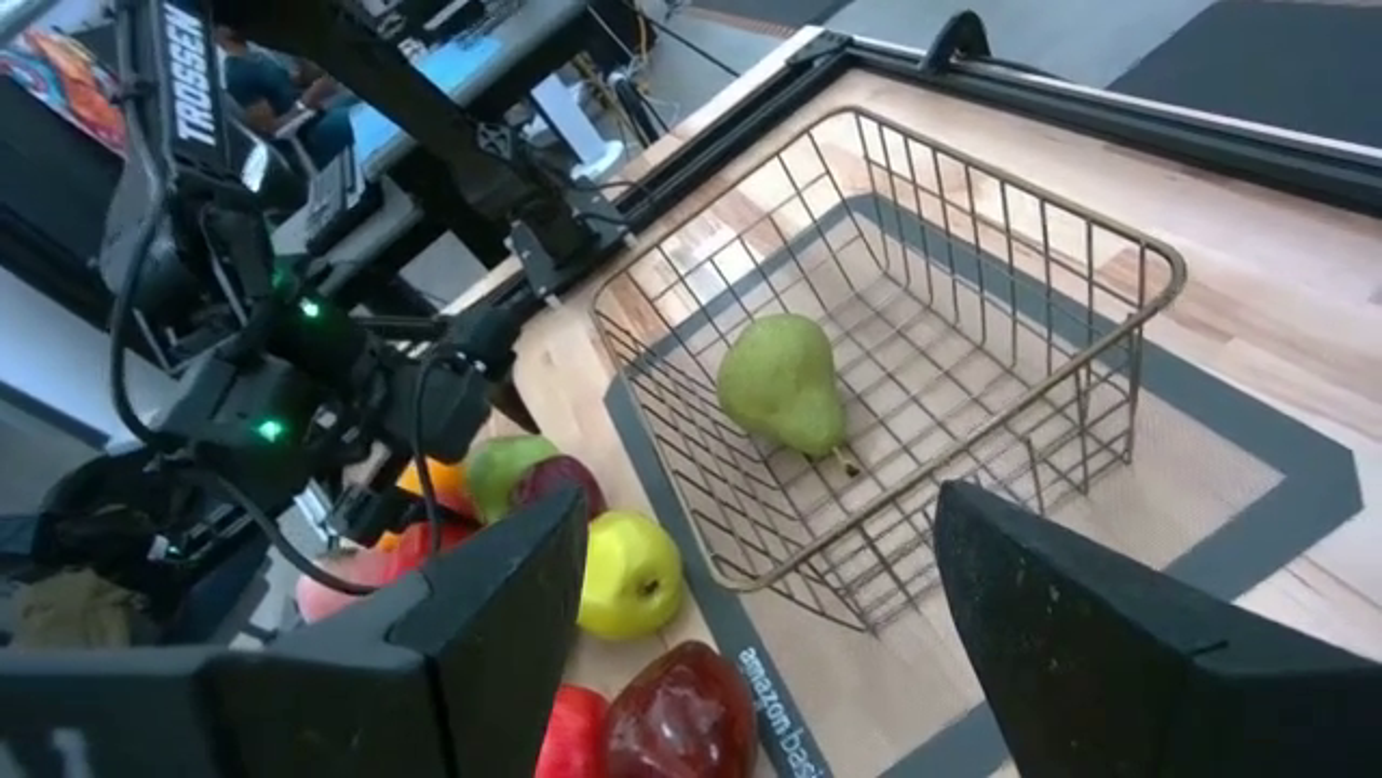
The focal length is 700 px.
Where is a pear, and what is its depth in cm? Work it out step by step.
Location: (774, 379)
Edge pixels: (724, 410), (837, 388)
Span in the image = √((837 − 724)² + (410 − 388)²) = 115 px
Actual span ≈ 7.1 cm
Depth = focal length × actual span ÷ span in the image = 700 × 7.1 ÷ 115 = 43.2 cm
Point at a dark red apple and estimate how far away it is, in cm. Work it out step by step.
Location: (679, 725)
Edge pixels: (610, 709), (752, 709)
Span in the image = 752 − 610 = 142 px
Actual span ≈ 6.8 cm
Depth = focal length × actual span ÷ span in the image = 700 × 6.8 ÷ 142 = 33.5 cm
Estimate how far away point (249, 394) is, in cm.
36.9
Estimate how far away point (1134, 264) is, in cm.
41.9
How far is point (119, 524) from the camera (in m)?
0.770
